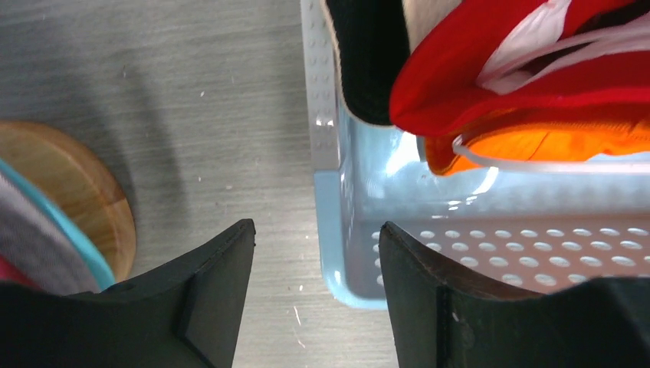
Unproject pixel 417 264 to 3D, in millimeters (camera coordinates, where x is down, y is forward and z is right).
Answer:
(21, 93, 27)

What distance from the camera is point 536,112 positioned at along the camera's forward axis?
0.117 metres

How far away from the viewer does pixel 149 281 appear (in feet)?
0.261

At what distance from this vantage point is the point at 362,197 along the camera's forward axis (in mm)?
225

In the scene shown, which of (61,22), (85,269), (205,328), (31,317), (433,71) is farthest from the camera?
(61,22)

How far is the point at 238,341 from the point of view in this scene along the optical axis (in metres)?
0.268

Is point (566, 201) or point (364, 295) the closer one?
point (364, 295)

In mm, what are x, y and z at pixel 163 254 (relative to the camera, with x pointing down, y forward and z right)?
(51, 252, -120)

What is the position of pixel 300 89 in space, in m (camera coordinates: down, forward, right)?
(-0.062, 0.209, -0.013)

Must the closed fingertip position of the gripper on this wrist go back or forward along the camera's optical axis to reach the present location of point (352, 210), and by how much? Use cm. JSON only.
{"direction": "forward", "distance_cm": 7.3}

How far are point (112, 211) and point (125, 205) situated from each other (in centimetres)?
1.2

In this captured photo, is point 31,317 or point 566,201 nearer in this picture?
point 31,317

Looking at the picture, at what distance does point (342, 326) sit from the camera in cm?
25.5

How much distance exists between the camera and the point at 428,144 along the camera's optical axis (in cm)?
18.8

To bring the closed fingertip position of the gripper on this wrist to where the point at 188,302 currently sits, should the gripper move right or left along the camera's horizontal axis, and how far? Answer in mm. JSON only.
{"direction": "left", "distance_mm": 27}

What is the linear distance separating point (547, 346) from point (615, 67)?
3.95 inches

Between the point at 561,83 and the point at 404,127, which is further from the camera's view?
the point at 404,127

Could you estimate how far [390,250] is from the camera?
0.400 ft

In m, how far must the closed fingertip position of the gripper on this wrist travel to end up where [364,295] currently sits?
0.038

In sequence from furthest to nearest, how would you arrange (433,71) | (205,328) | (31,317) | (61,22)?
1. (61,22)
2. (433,71)
3. (205,328)
4. (31,317)

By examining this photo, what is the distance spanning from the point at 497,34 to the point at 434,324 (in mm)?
120

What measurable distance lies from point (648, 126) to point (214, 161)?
0.214 m

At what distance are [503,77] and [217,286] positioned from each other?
147mm

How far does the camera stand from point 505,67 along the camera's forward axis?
148 millimetres

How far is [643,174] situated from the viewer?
0.203 metres

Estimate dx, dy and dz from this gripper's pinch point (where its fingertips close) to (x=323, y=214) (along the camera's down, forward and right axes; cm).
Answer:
(-0.7, -0.8, 0.4)

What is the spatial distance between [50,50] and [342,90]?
0.212 m
